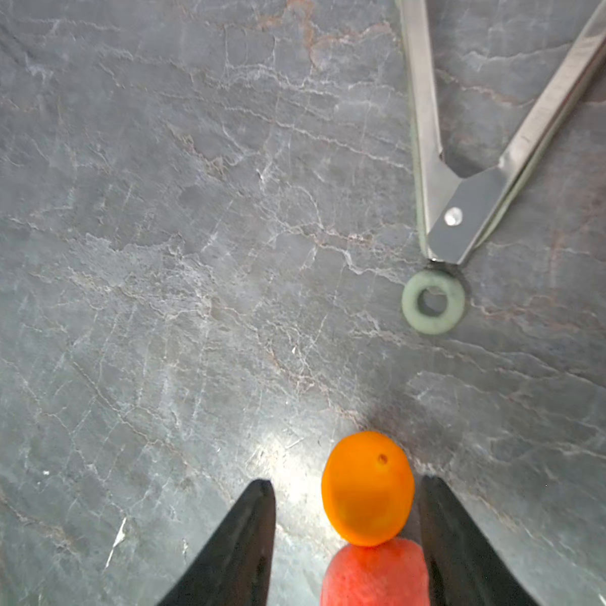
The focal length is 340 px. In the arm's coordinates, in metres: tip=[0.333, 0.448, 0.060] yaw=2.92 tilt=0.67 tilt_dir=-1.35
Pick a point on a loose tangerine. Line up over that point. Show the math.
Loose tangerine: pixel (367, 488)
Spot straight below the gripper: (359, 472)
Offset right in the image: about 0.003 m
Offset up in the image: about -0.004 m
Image right, in the arm's axes = (cos(yaw), sin(yaw)) = (cos(2.92), sin(2.92)) = (-0.976, 0.220)
Image up, in the arm's axes = (-sin(yaw), cos(yaw)) = (-0.220, -0.976)
Move = offset right * image right + offset up * image up = 0.003 * (-0.976, 0.220) + (-0.004) * (-0.220, -0.976) = (-0.002, 0.005) m
Target = tip + move = (0.333, 0.448) + (-0.002, 0.005) = (0.331, 0.453) m
Distance to move = sqrt((-0.002)^2 + 0.005^2) = 0.005 m
Lined up already (within 0.02 m)? 0.005 < 0.02, so yes
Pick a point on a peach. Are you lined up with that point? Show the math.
Peach: pixel (374, 572)
Spot straight below the gripper: (359, 472)
Offset right in the image: about 0.005 m
Offset up in the image: about -0.028 m
Image right, in the arm's axes = (cos(yaw), sin(yaw)) = (cos(2.92), sin(2.92)) = (-0.976, 0.220)
Image up, in the arm's axes = (-sin(yaw), cos(yaw)) = (-0.220, -0.976)
Move = offset right * image right + offset up * image up = 0.005 * (-0.976, 0.220) + (-0.028) * (-0.220, -0.976) = (0.001, 0.028) m
Target = tip + move = (0.333, 0.448) + (0.001, 0.028) = (0.334, 0.476) m
Distance to move = sqrt(0.001^2 + 0.028^2) = 0.028 m
Lined up (within 0.02 m)? 0.028 >= 0.02, so no
